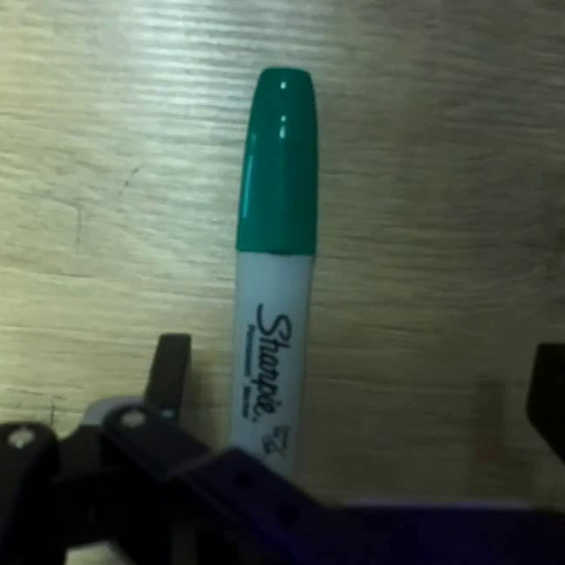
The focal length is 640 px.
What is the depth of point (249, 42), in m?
0.187
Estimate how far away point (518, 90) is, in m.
0.185
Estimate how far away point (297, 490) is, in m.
0.090
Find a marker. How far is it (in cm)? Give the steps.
Position in the image: (276, 230)
Edge pixels: (236, 268), (312, 273)
Size in pixels = sqrt((312 - 236)^2 + (273 - 268)^2) = 76 px
Physical size ≈ 2.1 cm
Depth = focal length * physical size / size in pixels = 640 * 2.1 / 76 = 17.7 cm
